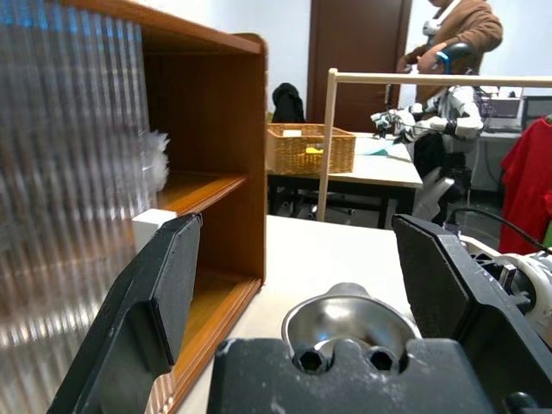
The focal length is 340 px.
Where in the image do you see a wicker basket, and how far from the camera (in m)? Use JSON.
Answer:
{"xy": [310, 147], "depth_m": 1.105}

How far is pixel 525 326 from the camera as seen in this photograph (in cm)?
6.5

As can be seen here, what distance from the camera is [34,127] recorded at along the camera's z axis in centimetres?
15.9

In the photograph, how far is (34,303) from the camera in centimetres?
16.7

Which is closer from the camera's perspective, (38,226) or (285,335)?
(38,226)

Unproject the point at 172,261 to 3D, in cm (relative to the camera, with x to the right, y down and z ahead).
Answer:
(-2.5, 1.3, 8.2)

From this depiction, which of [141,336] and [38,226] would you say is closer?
[141,336]

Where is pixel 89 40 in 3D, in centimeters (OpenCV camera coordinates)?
(-10.1, -9.1, 18.1)

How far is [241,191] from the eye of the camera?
0.46 m

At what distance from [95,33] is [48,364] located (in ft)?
0.59

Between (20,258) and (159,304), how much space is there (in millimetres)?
129

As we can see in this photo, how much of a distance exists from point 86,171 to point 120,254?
0.186 feet

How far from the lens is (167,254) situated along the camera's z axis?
8.1 centimetres

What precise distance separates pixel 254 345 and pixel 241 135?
39.2 cm

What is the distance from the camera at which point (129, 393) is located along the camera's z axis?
0.07m

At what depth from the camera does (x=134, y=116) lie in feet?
0.71

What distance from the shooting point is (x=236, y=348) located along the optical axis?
62mm

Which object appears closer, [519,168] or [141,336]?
[141,336]

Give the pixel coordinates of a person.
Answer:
[457,29]
